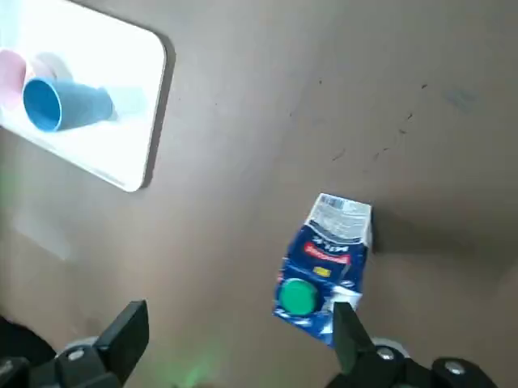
distance from fingertips to the blue cardboard milk carton at (320,275)? A rough figure will do.
13 centimetres
